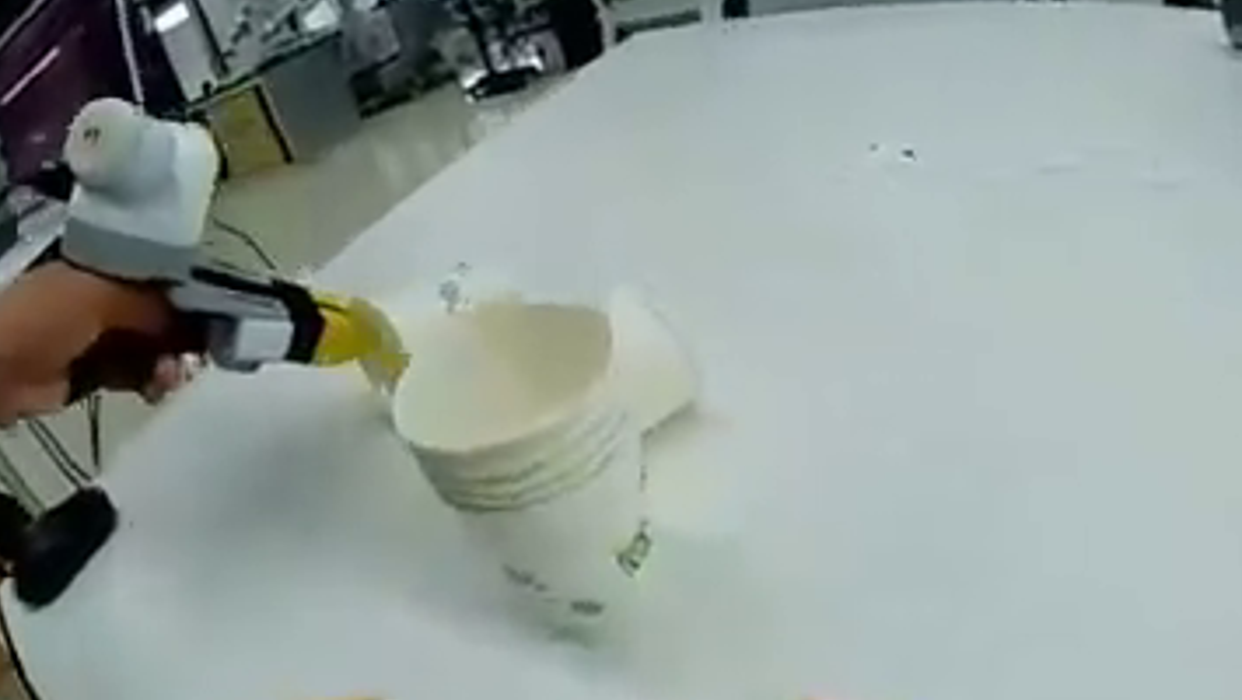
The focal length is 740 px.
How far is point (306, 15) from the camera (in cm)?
454.1
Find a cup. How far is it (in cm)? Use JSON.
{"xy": [519, 428], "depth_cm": 20.3}
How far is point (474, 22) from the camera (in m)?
4.342
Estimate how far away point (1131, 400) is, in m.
0.264
